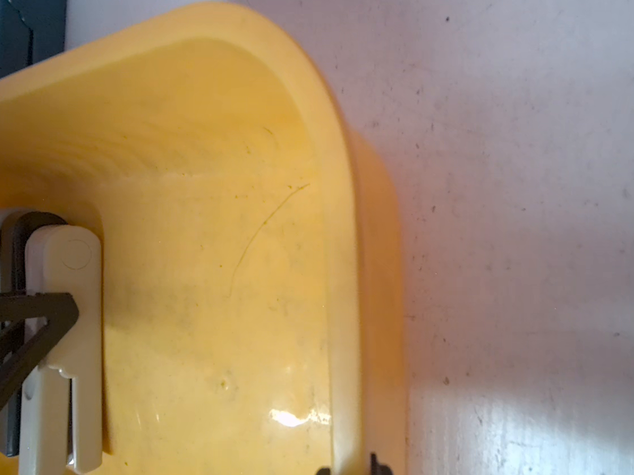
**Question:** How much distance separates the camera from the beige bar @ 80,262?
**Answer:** The depth is 238 mm.

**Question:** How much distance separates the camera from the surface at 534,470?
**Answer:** The depth is 116 mm.

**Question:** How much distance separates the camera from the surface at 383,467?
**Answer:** The depth is 86 mm.

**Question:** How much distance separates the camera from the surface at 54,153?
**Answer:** The depth is 206 mm.

